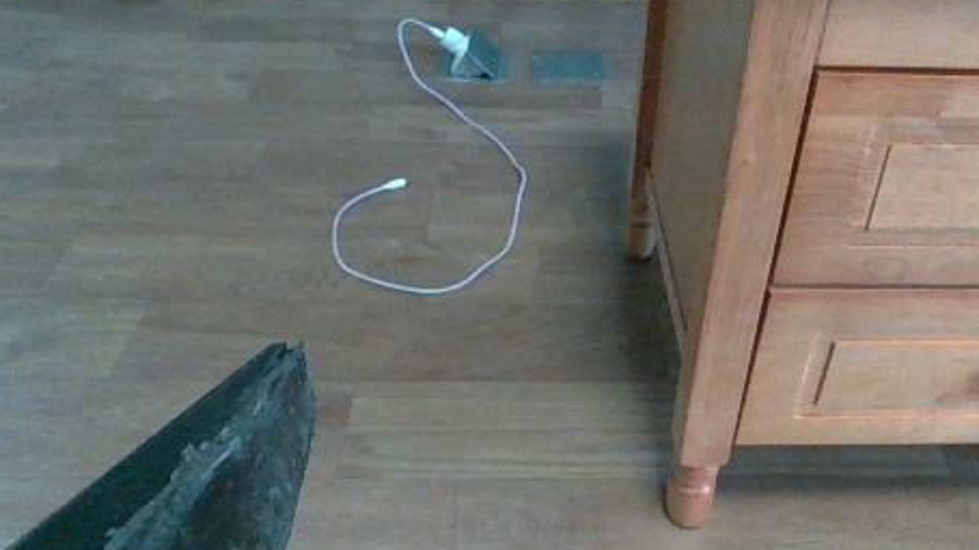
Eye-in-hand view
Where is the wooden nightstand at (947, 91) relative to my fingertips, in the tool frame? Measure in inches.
7.8 in to the right, 4.3 in down, 14.0 in forward.

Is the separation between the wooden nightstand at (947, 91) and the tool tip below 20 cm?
No.

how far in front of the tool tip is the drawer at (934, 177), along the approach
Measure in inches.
Approximately 14.2 in.

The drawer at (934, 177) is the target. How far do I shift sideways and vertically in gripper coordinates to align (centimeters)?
20.5 cm to the right, 16.4 cm down.

